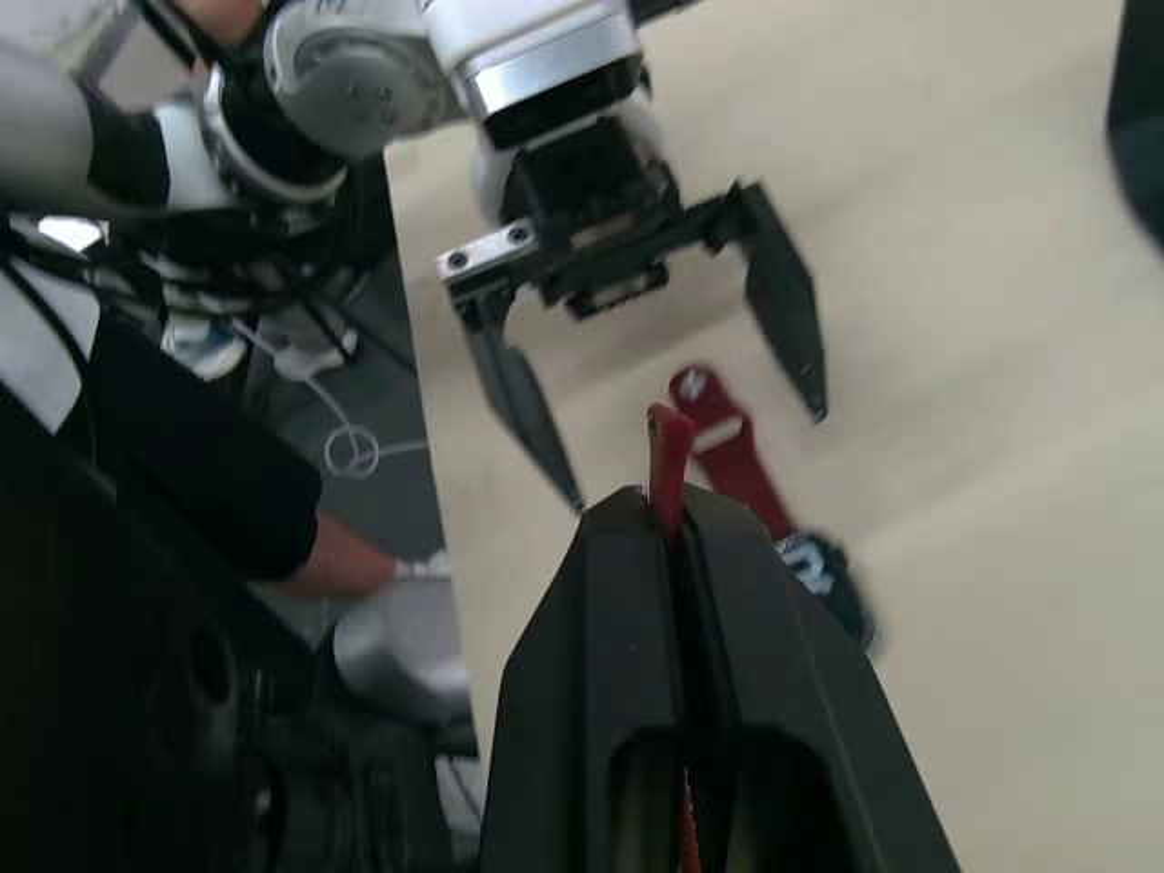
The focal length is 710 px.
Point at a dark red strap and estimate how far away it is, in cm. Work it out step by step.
Location: (733, 468)
Edges: (701, 466), (753, 445)
Size in pixels = √((753 - 701)² + (466 - 445)²) = 56 px
Physical size ≈ 1.9 cm
Depth = focal length · physical size / size in pixels = 710 · 1.9 / 56 = 24.1 cm
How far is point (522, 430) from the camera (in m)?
0.20
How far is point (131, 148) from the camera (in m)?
0.29
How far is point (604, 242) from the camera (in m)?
0.21
